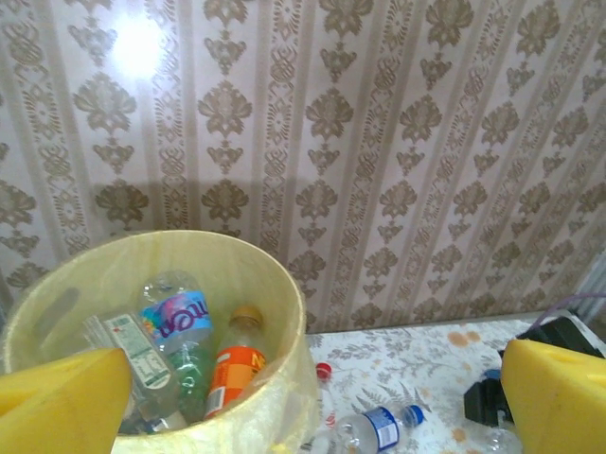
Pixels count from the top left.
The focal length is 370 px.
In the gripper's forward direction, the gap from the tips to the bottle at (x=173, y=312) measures 262 mm.
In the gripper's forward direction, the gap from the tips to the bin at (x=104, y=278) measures 286 mm.
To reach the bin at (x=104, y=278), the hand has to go left.
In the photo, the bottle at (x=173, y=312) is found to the left of the gripper.
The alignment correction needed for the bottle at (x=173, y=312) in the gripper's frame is 153 mm to the left and 196 mm down.
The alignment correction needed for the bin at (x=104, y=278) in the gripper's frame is 237 mm to the left and 167 mm down.
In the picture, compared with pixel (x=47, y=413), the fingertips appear higher.
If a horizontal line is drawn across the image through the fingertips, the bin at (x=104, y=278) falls above it.
